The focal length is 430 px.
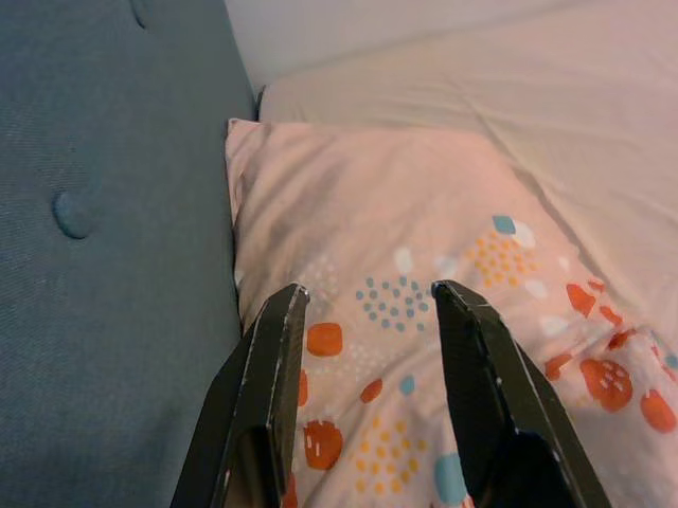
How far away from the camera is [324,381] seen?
0.341 meters

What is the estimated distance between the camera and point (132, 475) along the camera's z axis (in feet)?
0.678

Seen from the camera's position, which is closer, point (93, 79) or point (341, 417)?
point (93, 79)

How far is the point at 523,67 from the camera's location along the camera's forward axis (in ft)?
2.603

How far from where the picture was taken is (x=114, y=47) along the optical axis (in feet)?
0.911

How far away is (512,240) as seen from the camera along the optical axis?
1.290ft

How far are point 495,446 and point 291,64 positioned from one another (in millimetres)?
922

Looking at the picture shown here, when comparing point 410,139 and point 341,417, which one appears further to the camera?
point 410,139

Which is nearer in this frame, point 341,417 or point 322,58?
point 341,417

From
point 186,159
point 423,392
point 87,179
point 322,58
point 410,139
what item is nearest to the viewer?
point 87,179

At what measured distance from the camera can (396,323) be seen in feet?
1.165

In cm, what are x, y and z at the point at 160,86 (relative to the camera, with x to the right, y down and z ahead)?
(-14.4, -13.4, 34.4)

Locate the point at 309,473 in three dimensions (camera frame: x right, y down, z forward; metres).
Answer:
(-0.024, 0.162, 0.322)

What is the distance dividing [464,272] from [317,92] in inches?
23.91

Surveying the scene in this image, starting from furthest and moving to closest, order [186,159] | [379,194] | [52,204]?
[379,194] → [186,159] → [52,204]

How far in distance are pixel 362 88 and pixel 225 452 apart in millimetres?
855

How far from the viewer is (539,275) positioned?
371 millimetres

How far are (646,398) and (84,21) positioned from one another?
17.52 inches

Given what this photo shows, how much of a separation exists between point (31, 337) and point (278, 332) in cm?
13.0

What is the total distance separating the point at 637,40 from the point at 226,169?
0.779 meters

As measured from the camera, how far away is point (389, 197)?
17.04 inches

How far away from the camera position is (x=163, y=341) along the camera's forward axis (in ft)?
0.860

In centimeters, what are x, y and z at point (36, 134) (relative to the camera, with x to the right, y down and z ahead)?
(-13.1, -5.2, 18.7)
